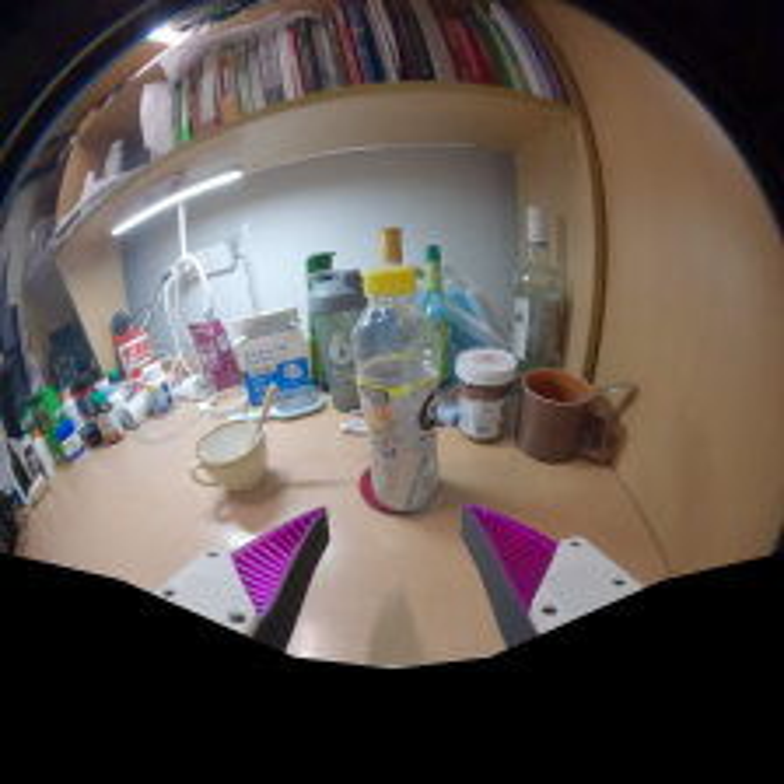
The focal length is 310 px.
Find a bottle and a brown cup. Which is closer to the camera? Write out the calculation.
Bottle: at (397, 365), depth ≈ 23.7 cm
Brown cup: at (554, 425), depth ≈ 33.7 cm
Depths: 23.7 < 33.7
Closer to the camera: bottle
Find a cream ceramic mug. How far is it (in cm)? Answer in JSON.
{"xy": [232, 446], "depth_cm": 37.0}
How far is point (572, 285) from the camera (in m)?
0.377
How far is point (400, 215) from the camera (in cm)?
60.7
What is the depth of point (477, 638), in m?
0.177
